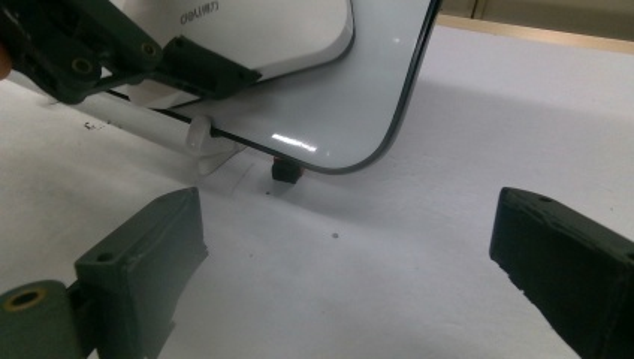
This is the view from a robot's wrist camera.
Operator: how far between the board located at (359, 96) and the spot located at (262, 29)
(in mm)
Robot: Estimated: 53 mm.
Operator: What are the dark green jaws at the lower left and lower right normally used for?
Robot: They are used for gripping and holding objects.
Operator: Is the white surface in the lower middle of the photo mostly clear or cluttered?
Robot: Mostly clear
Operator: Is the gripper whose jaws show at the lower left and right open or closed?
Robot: Open
